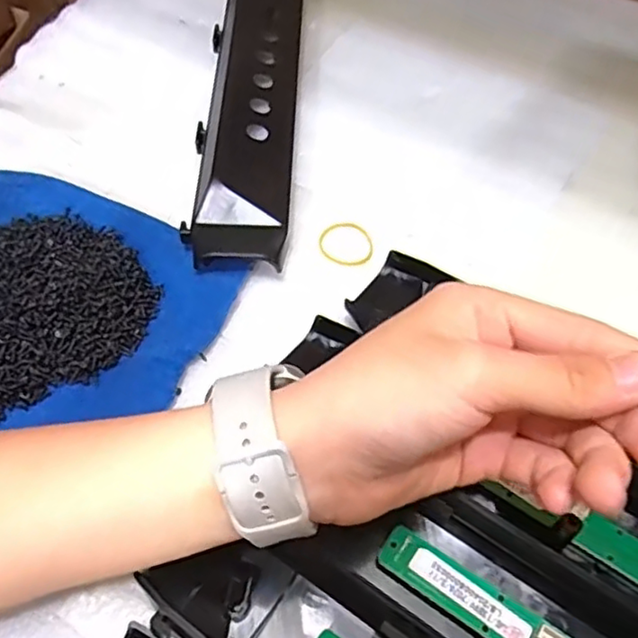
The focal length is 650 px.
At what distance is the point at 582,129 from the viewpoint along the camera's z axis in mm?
408

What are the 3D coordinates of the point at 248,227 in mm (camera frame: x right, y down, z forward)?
(-36, -47, 333)

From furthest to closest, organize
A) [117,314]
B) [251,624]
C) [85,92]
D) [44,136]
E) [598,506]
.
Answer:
1. [85,92]
2. [44,136]
3. [117,314]
4. [251,624]
5. [598,506]

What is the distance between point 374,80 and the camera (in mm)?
431

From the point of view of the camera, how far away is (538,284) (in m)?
0.349

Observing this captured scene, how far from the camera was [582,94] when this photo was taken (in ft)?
1.402

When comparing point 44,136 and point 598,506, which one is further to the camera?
point 44,136

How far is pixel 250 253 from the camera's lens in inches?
13.11

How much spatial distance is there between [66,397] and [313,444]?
16.3cm

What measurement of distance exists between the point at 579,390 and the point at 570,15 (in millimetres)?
371

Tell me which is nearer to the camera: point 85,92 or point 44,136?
point 44,136

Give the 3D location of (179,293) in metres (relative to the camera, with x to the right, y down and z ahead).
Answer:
(-0.073, -0.013, 0.336)

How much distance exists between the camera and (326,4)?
47.3 cm

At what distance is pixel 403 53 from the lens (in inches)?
17.66

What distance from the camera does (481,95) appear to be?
1.389 ft

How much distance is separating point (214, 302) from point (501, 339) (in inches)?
6.45

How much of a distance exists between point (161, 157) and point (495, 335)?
288 millimetres

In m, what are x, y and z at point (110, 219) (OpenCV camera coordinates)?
(-0.118, -0.056, 0.362)

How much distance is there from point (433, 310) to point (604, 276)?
0.174 metres

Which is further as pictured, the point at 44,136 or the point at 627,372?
the point at 44,136

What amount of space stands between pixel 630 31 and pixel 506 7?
0.276 ft

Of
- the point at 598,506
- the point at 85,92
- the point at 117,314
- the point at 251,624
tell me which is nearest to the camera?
the point at 598,506

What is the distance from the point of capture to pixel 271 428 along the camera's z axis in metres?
0.201
